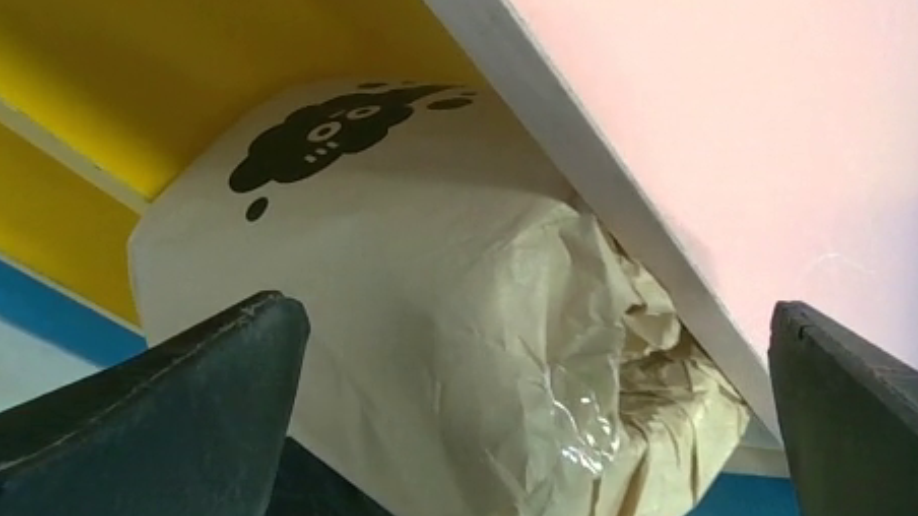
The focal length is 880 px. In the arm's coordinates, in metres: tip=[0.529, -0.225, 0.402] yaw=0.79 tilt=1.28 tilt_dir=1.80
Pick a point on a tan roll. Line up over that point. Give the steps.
Tan roll: at (417, 328)
Where the gripper would land: (526, 313)
Gap right in the image ≈ -0.006 m
Gap up in the image ≈ -0.003 m
Image right, in the arm's axes = (cos(yaw), sin(yaw)) = (cos(0.79), sin(0.79)) = (0.704, 0.710)
Image up, in the arm's axes = (-sin(yaw), cos(yaw)) = (-0.710, 0.704)
Move = gap right · image right + gap up · image up = -0.006 · (0.704, 0.710) + (-0.003) · (-0.710, 0.704) = (-0.002, -0.006) m
Target = tip + move = (0.529, -0.225) + (-0.002, -0.006) = (0.527, -0.231) m
Distance to move = √((-0.002)² + (-0.006)²) = 0.006 m
Already lined up (within 0.02 m)? 0.006 < 0.02, so yes
